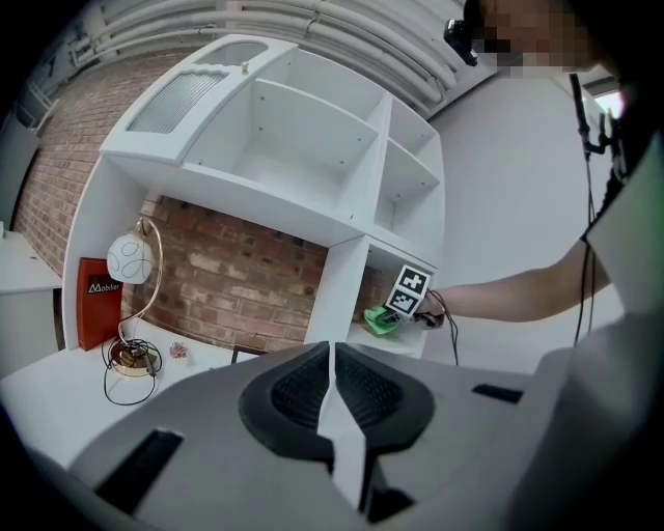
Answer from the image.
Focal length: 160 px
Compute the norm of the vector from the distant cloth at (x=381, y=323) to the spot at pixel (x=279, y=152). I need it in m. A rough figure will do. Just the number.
0.69
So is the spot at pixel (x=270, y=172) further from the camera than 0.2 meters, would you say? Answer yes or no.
Yes.
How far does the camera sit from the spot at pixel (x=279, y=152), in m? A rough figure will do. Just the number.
0.50
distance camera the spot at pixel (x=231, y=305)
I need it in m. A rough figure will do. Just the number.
0.49
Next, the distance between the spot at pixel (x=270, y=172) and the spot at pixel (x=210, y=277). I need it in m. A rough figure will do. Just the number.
0.43
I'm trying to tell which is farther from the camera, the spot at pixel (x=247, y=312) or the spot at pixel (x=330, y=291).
spot at pixel (x=247, y=312)
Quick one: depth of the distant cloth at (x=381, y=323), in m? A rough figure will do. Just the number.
0.43
